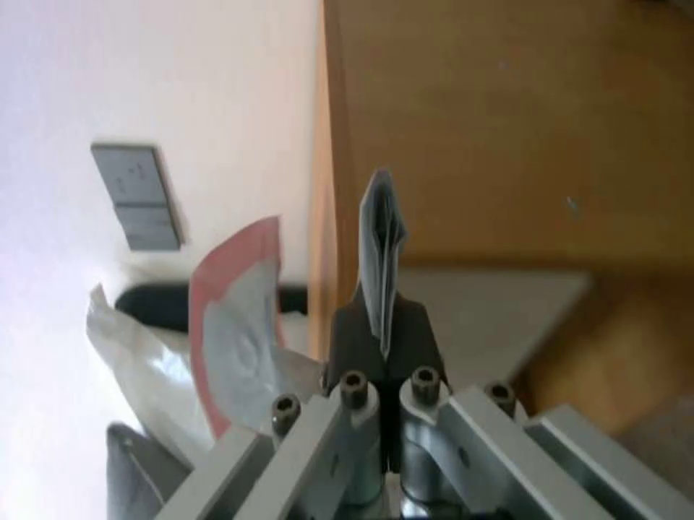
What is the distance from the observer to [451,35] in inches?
12.65

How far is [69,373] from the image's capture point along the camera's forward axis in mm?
880

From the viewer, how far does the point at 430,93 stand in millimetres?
268

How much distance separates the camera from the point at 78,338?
79.6 cm

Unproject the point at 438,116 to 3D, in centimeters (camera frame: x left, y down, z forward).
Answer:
(-6.6, -7.9, 25.5)

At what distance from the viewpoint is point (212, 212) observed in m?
0.607

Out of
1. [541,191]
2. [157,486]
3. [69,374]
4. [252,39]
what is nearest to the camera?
[541,191]

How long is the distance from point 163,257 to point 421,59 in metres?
0.566

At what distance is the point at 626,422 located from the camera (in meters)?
0.420

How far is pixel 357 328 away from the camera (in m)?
0.118

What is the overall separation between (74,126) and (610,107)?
63.7 cm

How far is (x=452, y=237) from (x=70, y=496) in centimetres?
174.9

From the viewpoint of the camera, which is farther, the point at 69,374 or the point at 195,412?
the point at 69,374

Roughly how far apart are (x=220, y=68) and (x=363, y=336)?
436 millimetres

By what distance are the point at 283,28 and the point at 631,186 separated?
1.249 ft

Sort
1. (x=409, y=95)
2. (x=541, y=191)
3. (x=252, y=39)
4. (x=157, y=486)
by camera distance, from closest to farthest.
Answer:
1. (x=541, y=191)
2. (x=409, y=95)
3. (x=252, y=39)
4. (x=157, y=486)

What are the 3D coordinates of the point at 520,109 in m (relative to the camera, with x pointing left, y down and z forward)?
(-0.135, -0.090, 0.275)

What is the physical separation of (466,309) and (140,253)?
0.625 metres

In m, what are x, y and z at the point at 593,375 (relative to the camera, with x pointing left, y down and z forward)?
(-0.325, 0.113, 0.461)

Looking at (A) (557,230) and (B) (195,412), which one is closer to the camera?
(A) (557,230)

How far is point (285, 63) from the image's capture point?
0.461 metres

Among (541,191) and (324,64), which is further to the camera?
(324,64)

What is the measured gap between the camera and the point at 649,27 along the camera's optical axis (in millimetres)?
396
